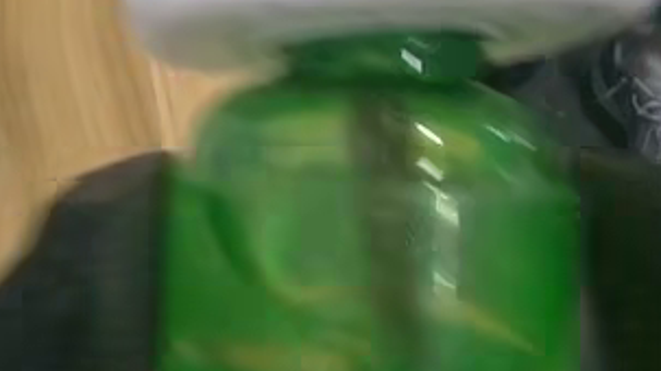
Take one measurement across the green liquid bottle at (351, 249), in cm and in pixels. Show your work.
Real size ≈ 4.0 cm
Edges: (169, 246), (579, 253)
Apparent size = √((579 - 169)² + (253 - 246)²) = 410 px
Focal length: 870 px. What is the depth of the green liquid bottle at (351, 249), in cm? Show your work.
Distance from the camera = focal length × real size / apparent size = 870 × 4.0 / 410 = 8.5 cm
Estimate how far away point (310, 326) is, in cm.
7.8
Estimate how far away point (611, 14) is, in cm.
7.9
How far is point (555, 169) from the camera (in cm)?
8.5
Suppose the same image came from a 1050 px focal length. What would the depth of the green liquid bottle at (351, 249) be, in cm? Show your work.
Distance from the camera = focal length × real size / apparent size = 1050 × 4.0 / 410 = 10.2 cm
